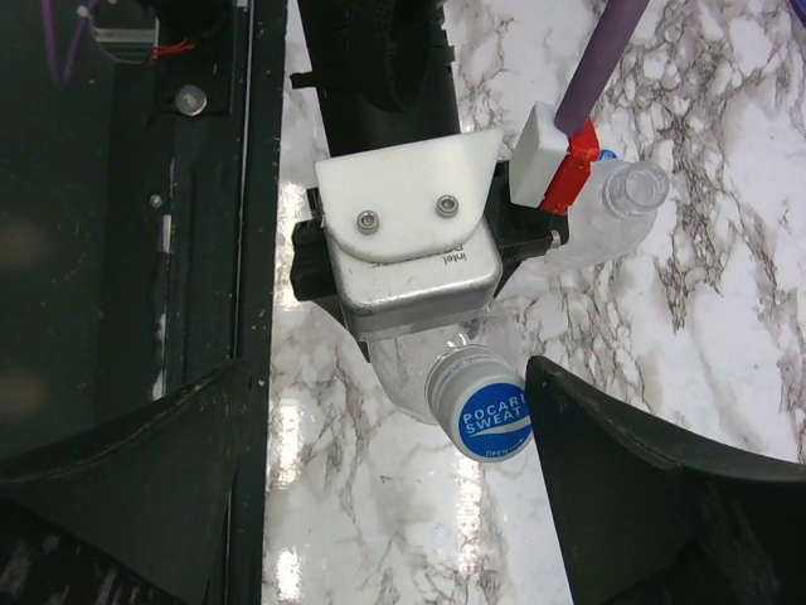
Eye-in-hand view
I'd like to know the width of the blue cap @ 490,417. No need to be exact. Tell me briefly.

I'd estimate 28 millimetres.

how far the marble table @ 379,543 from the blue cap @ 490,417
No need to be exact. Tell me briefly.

353 millimetres

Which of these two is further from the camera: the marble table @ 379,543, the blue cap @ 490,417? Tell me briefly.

The marble table, by depth.

